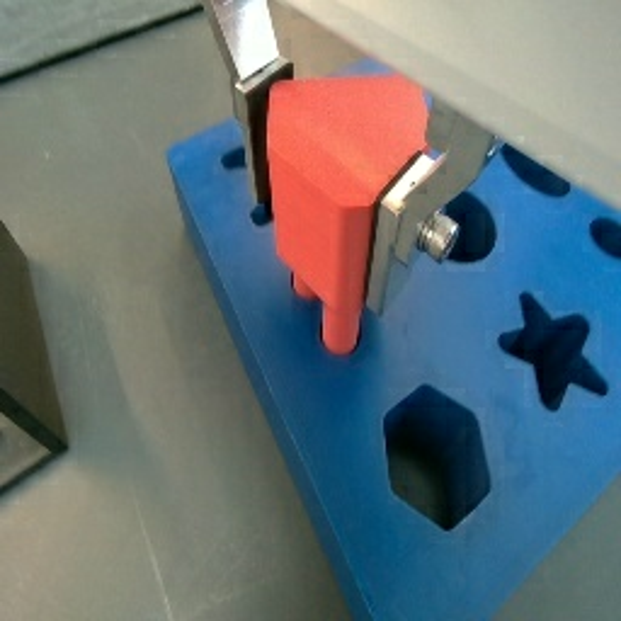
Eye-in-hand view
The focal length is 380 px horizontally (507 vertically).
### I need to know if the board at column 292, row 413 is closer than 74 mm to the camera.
No

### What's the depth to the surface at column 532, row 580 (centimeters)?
17 cm

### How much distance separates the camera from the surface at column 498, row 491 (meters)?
0.14 m

